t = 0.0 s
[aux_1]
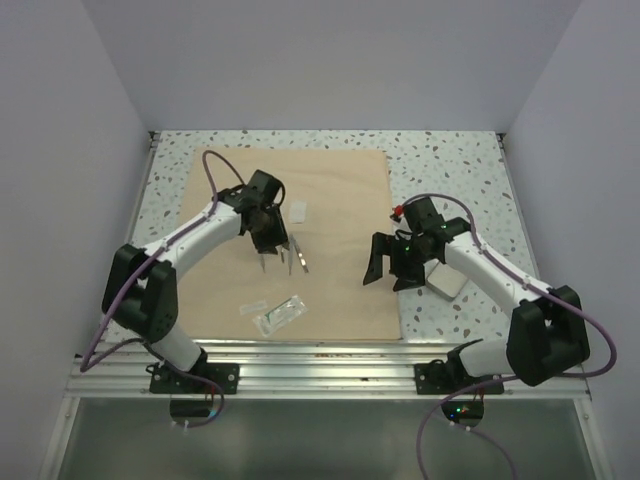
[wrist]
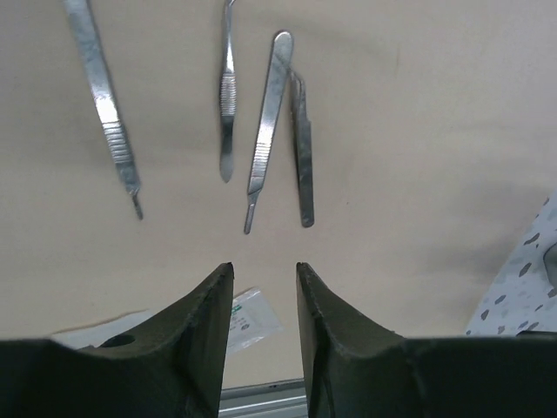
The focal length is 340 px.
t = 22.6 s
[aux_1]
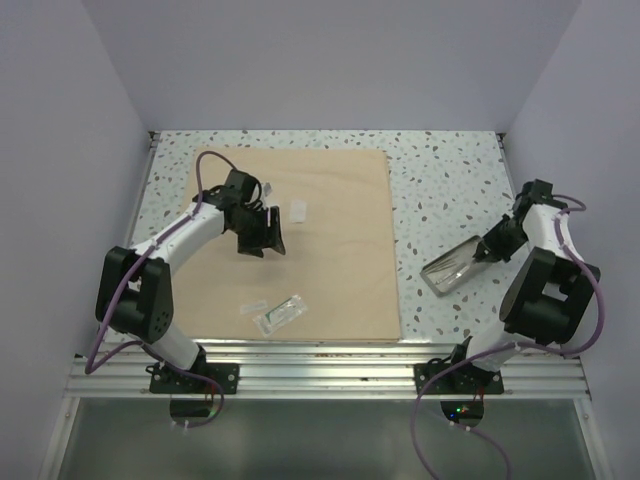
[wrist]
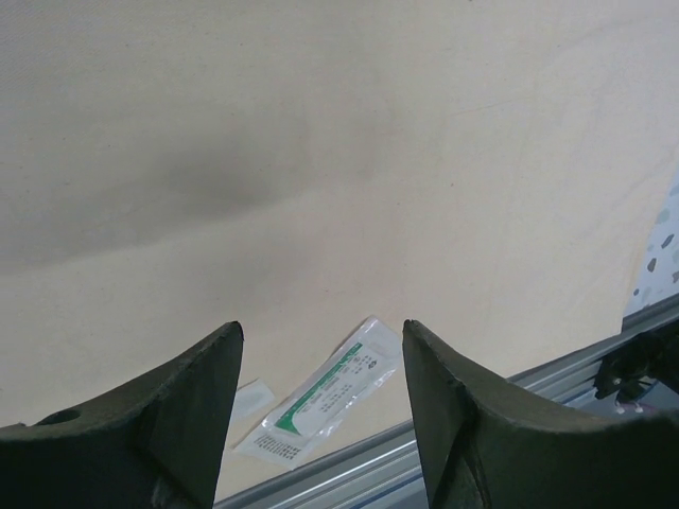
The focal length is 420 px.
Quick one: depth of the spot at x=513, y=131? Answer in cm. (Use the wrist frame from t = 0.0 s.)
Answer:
approximately 25.8 centimetres
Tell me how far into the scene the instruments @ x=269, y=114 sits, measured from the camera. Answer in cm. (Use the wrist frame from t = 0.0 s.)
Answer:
approximately 19.4 centimetres
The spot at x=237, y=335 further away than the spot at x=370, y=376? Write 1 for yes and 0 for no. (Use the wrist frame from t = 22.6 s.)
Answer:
0
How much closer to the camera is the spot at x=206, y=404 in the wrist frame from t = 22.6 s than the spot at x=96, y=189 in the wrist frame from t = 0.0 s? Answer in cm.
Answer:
8.1 centimetres
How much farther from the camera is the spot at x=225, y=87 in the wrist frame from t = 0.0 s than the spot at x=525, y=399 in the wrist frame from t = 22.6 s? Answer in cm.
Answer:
9.8 centimetres
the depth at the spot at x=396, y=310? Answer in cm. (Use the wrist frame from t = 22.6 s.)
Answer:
approximately 26.7 centimetres
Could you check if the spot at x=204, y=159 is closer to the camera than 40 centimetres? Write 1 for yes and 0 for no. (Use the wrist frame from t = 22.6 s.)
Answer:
1
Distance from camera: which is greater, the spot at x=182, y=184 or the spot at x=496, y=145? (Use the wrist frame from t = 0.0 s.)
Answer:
the spot at x=496, y=145
